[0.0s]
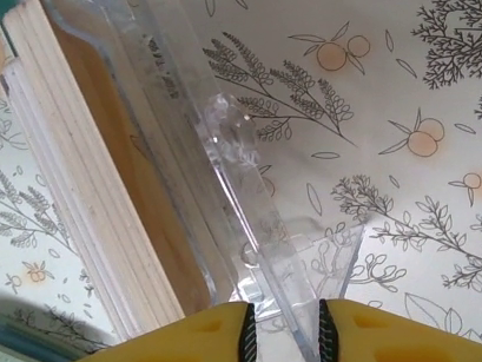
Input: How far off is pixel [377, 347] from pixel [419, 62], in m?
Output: around 0.123 m
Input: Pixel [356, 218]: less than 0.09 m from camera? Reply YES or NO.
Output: NO
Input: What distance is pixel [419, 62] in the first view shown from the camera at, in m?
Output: around 0.162 m
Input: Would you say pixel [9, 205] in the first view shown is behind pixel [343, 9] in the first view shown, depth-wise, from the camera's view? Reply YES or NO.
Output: YES
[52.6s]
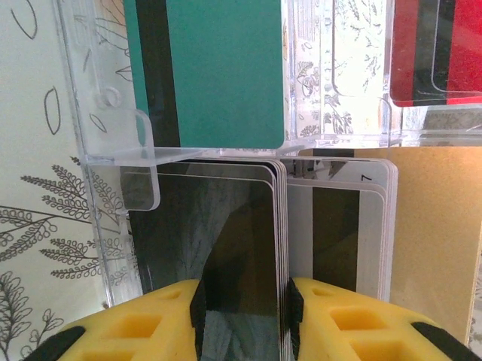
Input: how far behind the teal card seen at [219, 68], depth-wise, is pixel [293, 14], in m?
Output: around 0.089 m
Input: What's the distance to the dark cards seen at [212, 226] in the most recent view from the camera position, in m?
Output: around 0.090 m
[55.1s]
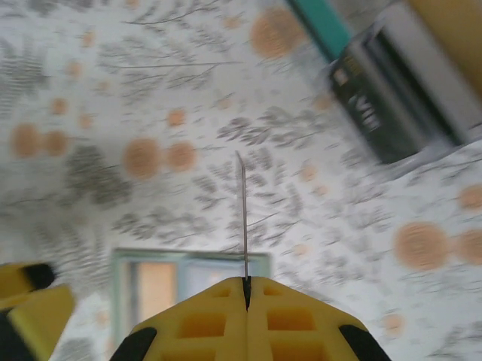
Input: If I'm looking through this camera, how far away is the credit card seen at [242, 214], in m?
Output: around 0.268 m
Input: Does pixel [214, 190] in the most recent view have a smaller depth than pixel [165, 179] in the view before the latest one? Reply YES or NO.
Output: NO
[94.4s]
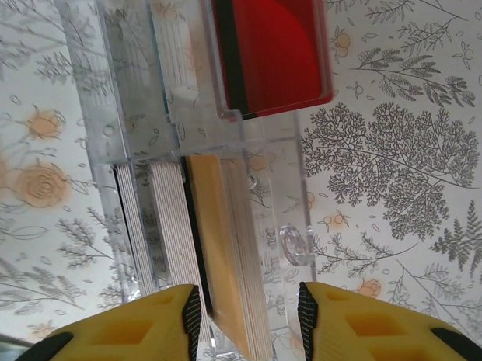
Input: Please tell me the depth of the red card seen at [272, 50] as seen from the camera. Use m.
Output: around 0.109 m
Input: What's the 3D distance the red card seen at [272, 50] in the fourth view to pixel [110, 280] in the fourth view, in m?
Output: around 0.180 m
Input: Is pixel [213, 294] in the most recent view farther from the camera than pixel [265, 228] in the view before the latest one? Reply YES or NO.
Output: NO
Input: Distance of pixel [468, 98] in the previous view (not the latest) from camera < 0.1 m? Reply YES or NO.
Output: NO
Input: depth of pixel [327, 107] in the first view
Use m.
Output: around 0.177 m
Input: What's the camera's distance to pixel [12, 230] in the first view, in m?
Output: around 0.247 m
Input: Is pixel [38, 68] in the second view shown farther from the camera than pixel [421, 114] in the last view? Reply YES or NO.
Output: NO
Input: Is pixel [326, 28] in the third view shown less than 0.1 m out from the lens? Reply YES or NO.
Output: NO
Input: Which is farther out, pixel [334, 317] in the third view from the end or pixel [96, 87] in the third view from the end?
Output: pixel [96, 87] in the third view from the end
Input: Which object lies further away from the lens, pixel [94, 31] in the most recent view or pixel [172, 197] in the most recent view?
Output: pixel [94, 31] in the most recent view
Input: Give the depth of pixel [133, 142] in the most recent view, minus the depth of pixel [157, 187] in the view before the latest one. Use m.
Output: -0.088 m
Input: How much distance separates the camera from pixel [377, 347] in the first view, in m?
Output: around 0.070 m
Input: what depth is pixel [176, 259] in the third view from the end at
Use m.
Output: around 0.099 m
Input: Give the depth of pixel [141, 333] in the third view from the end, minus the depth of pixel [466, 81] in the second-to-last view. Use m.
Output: -0.091 m
